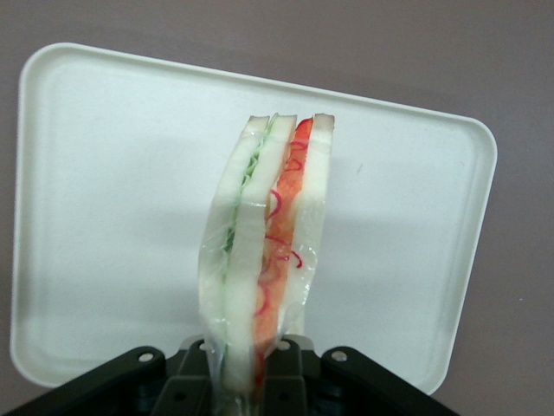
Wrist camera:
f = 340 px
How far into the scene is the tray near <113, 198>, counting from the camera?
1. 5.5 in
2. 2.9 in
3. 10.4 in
3
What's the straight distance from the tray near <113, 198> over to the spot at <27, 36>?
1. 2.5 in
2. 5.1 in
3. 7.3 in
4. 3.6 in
2
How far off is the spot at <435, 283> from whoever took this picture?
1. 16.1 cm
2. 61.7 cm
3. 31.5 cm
3
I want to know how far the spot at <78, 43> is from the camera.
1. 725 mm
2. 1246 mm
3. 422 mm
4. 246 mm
4
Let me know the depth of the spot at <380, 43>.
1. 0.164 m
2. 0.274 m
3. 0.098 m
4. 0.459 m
2
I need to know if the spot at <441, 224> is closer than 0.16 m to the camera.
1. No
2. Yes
1
